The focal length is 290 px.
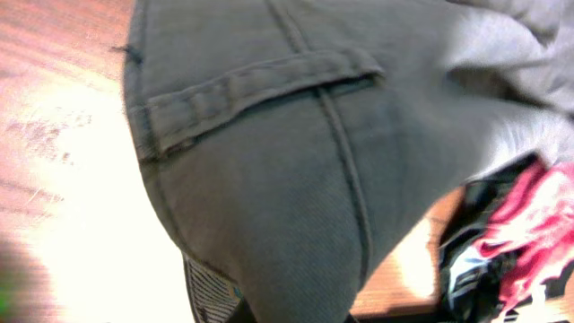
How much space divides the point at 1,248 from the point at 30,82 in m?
0.11

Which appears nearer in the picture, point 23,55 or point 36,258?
point 23,55

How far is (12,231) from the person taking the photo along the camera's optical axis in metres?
0.19

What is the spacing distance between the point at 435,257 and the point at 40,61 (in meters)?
0.44

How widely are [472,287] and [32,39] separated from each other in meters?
0.54

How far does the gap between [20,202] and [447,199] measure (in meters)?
0.39

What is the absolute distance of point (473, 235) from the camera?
0.35 m

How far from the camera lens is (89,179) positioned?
0.19 meters

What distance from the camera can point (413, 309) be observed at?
40.6 centimetres

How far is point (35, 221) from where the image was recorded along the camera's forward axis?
0.19 metres

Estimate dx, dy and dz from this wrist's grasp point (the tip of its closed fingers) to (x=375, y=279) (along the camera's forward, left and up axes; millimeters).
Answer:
(254, -104, -108)

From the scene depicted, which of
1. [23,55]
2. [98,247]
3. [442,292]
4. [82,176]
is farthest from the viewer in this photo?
[442,292]

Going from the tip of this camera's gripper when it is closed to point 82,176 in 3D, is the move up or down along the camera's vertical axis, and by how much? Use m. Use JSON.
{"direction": "up", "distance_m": 0.024}

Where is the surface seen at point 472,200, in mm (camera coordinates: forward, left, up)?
(360, -227, -48)

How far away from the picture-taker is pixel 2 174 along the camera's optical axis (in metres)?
0.17

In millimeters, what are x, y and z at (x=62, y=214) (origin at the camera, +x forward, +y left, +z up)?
(194, 153, -36)

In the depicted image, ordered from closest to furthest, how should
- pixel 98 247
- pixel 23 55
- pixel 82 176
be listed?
pixel 23 55, pixel 82 176, pixel 98 247

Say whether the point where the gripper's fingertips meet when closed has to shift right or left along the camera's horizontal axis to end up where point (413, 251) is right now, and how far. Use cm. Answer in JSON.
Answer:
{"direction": "right", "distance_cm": 15.5}

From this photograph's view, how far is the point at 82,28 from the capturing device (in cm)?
16.2

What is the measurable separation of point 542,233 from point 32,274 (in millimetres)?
544

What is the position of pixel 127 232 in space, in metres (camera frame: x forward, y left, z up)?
(0.216, 0.121, -0.053)

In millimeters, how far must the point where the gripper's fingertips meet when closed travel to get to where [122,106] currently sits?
154

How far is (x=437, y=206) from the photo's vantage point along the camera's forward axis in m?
0.34

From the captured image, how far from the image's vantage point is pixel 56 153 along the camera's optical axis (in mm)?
180

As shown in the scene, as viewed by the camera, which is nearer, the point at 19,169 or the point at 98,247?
the point at 19,169

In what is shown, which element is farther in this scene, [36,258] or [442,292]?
[442,292]

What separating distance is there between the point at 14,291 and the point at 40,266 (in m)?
0.02
